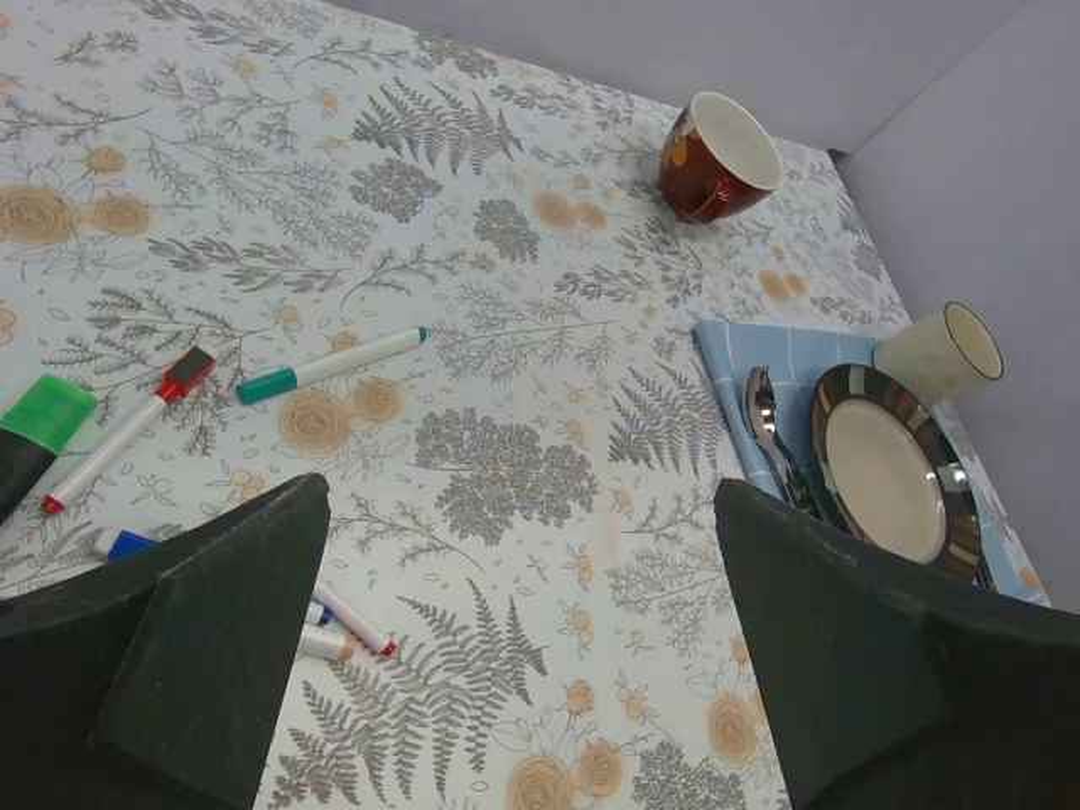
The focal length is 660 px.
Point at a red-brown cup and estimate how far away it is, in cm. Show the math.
Position in the image: (721, 164)
Edge pixels: (674, 123), (754, 203)
Span in pixels = √((754 − 674)² + (203 − 123)²) = 113 px
True span ≈ 10.1 cm
Distance from the camera = focal length × true span / span in pixels = 660 × 10.1 / 113 = 59.0 cm
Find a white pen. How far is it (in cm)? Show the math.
Position in the image: (361, 355)
Edge pixels: (239, 395), (425, 334)
Span in pixels = √((425 − 239)² + (395 − 334)²) = 196 px
True span ≈ 12.0 cm
Distance from the camera = focal length × true span / span in pixels = 660 × 12.0 / 196 = 40.4 cm
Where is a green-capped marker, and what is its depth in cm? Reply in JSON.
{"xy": [51, 412], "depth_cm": 29.9}
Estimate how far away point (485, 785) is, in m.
0.338
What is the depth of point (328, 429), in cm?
37.7
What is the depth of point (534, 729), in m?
0.362
